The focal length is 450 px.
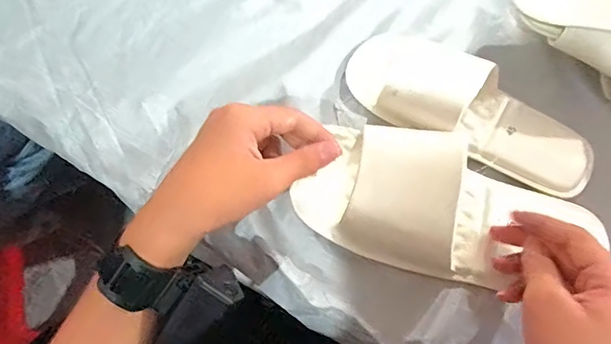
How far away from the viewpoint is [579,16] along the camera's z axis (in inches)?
16.26

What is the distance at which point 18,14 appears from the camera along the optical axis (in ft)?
1.474

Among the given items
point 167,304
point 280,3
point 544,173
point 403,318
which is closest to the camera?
point 167,304

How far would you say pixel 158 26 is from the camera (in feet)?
1.493

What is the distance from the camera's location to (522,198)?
0.410 m

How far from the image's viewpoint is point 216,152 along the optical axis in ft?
1.014

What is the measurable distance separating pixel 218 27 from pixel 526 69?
320 mm

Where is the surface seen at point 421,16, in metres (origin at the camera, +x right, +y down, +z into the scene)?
(0.124, -0.166, 0.484)

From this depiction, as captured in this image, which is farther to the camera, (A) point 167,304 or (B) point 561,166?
(B) point 561,166

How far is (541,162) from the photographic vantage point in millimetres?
421

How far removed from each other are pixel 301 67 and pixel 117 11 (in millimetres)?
202

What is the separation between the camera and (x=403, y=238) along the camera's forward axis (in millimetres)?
360

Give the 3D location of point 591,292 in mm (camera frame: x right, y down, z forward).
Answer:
(184, 77, 302)

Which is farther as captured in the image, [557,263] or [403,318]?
[403,318]

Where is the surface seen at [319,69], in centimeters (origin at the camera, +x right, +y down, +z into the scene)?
(1.4, -10.2, 44.5)

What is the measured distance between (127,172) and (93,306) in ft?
0.436

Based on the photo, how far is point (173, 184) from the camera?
309mm

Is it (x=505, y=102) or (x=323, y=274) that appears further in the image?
(x=505, y=102)

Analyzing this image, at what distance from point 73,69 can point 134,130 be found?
0.308 feet

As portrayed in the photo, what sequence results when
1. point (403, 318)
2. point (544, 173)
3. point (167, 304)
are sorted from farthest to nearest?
point (544, 173)
point (403, 318)
point (167, 304)

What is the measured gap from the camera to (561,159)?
16.68 inches

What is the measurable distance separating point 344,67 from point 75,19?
279 millimetres

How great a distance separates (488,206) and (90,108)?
372mm
